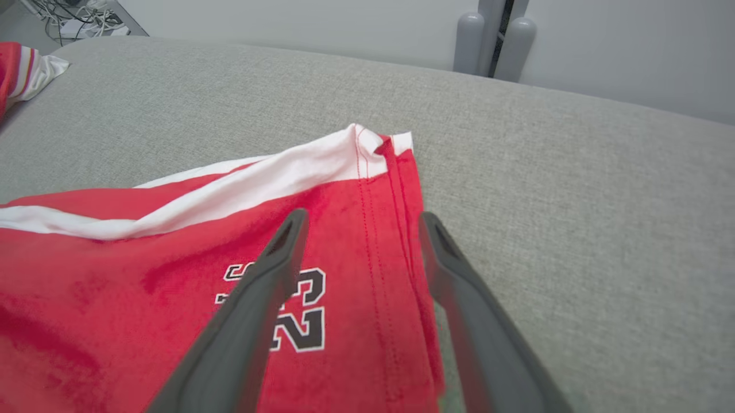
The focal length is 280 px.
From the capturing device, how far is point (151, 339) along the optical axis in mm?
134

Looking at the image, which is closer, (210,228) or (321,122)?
(210,228)

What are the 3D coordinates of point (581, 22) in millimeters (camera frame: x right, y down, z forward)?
(276, -233, 346)

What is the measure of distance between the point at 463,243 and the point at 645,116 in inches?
5.95

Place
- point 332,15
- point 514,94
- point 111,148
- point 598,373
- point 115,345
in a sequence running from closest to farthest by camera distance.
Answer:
point 598,373 → point 115,345 → point 514,94 → point 111,148 → point 332,15

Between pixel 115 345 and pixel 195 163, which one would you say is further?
pixel 195 163

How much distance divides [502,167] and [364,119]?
3.77 inches

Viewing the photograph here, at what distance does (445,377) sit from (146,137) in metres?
0.275

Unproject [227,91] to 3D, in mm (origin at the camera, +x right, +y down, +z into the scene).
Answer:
(-120, -97, 241)

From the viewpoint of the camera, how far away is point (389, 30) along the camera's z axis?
475mm

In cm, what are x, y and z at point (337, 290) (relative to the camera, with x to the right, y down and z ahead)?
(-1.3, 4.0, 13.0)

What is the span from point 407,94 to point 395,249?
0.124 metres

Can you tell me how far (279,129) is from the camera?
0.205m

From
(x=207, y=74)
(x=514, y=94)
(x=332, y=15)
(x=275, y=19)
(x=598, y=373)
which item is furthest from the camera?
(x=275, y=19)

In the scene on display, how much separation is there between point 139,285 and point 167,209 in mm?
43

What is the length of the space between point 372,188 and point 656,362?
149mm

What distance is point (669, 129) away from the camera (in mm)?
162

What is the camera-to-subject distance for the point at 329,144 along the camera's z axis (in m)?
0.164

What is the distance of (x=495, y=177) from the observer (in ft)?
0.522

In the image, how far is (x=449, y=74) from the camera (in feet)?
0.711

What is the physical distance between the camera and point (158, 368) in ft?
0.412

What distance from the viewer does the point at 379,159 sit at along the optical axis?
169 millimetres

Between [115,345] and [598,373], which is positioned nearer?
[598,373]
